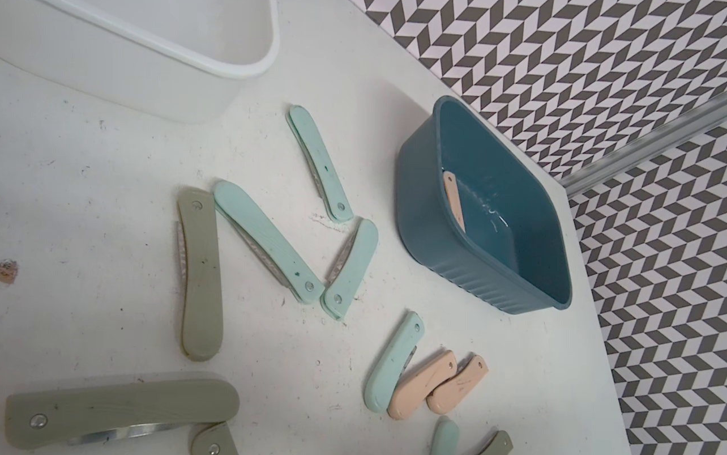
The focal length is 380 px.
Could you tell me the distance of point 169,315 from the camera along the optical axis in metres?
0.205

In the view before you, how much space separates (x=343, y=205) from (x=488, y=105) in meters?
0.436

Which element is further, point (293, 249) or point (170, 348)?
point (293, 249)

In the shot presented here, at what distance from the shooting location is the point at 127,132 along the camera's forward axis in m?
0.234

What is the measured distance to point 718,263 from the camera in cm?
67.8

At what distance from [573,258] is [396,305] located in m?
0.527

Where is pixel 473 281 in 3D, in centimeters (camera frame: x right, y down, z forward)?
(11.3, 5.5, 39.6)

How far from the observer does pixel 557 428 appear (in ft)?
1.510

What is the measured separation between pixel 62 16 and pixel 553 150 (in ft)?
2.582

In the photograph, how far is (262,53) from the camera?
0.260 meters

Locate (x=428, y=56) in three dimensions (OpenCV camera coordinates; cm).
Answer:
(9.0, -21.8, 59.1)

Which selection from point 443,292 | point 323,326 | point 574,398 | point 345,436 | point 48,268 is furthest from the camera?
point 574,398

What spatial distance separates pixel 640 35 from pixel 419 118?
13.70 inches

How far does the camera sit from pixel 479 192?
1.687 ft

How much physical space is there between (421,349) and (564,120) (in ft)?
1.803

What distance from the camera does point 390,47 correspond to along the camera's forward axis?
0.517m

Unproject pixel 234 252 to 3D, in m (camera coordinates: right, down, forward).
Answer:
(-0.086, 0.018, 0.251)

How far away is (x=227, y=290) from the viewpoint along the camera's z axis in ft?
0.771

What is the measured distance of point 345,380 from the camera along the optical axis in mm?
271

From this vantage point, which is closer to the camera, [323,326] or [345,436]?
[345,436]

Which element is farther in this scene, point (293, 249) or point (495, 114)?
point (495, 114)

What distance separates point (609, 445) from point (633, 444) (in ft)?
0.609

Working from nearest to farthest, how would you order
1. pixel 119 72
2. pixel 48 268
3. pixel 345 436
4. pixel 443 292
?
pixel 48 268, pixel 119 72, pixel 345 436, pixel 443 292
